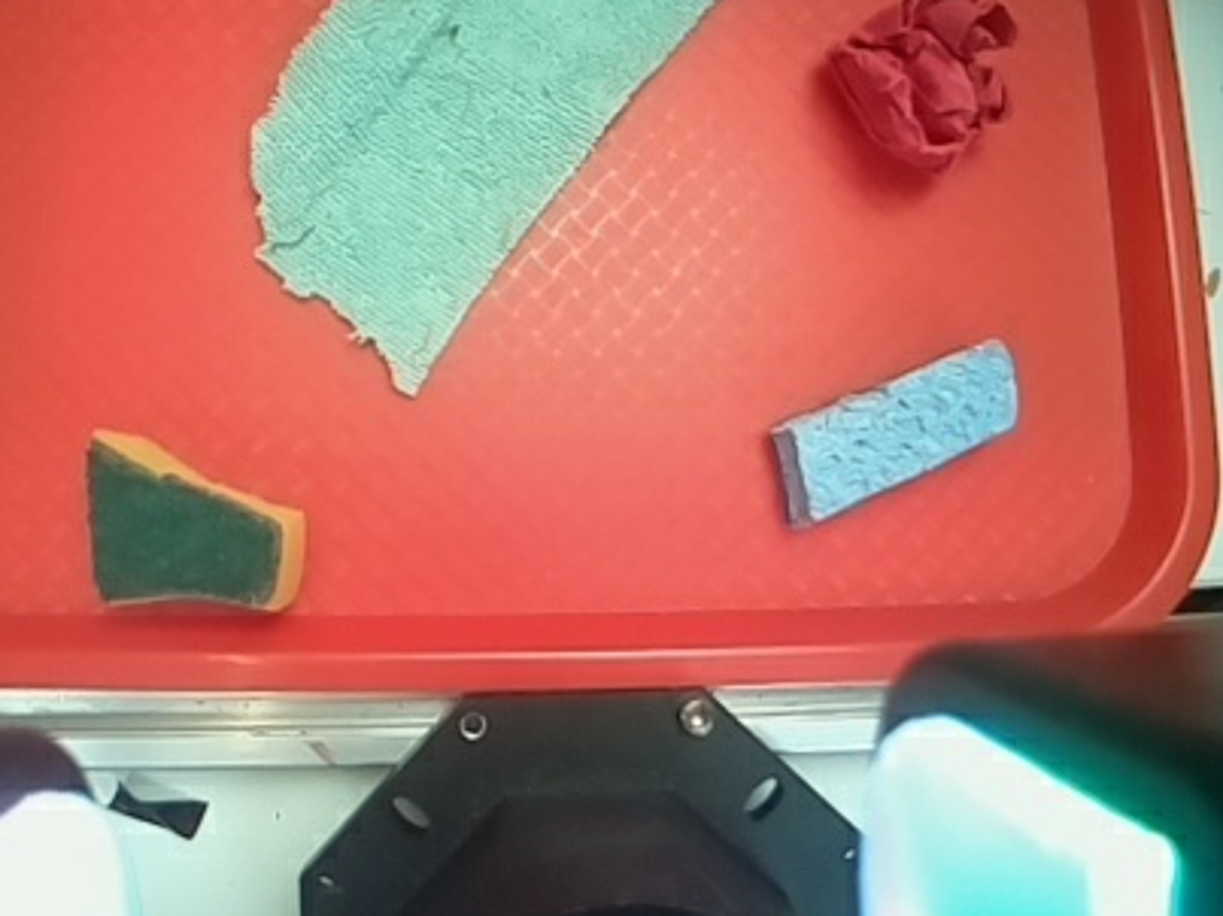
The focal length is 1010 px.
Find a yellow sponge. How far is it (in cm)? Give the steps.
Location: (195, 529)
Opposite edges: (89, 517), (304, 527)
Size in pixels = √((304 - 89)² + (527 - 517)²) = 215 px
Actual size ≈ 5.9 cm
Depth = focal length × actual size / size in pixels = 1010 × 5.9 / 215 = 27.7 cm
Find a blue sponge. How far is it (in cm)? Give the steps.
Location: (896, 435)
Opposite edges: (783, 481), (1018, 384)
Size in pixels = √((1018 - 783)² + (481 - 384)²) = 254 px
Actual size ≈ 7.7 cm
Depth = focal length × actual size / size in pixels = 1010 × 7.7 / 254 = 30.6 cm
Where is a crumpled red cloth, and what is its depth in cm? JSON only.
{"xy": [921, 74], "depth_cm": 27.7}
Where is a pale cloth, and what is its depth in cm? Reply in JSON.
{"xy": [481, 101], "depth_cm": 30.0}
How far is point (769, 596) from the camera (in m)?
0.291
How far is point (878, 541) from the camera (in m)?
0.294
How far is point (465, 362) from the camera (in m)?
0.294
